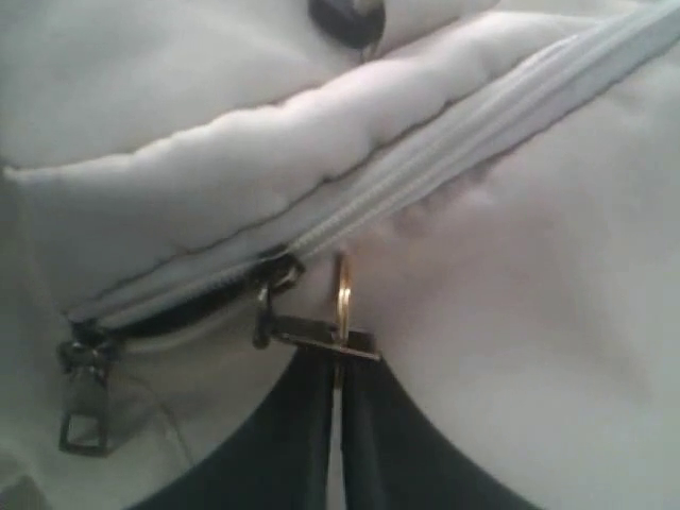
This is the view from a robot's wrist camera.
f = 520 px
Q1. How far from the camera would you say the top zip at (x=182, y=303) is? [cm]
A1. 13.1

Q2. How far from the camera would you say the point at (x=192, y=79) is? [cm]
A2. 13.1

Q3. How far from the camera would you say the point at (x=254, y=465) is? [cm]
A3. 6.7

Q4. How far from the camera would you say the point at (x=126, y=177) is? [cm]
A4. 12.0

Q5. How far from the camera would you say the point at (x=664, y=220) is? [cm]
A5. 16.1

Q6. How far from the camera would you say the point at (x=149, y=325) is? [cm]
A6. 13.1

